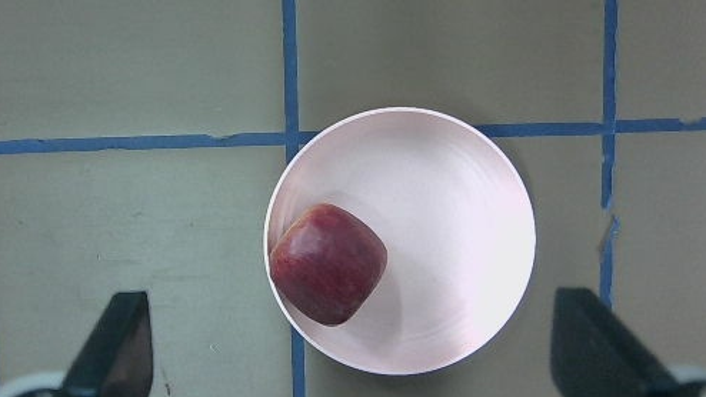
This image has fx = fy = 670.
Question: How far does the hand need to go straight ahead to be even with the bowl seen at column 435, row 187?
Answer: 34.0 centimetres.

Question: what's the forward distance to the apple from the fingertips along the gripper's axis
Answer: Roughly 26.0 centimetres ahead of the tips.

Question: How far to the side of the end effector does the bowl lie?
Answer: Roughly 8.1 centimetres to the right for the bowl.

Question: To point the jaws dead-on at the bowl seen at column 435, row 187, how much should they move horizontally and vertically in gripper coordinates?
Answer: Move the gripper 8.1 centimetres to the right and 6.4 centimetres down.

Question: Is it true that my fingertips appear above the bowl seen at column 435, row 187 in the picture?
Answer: No.

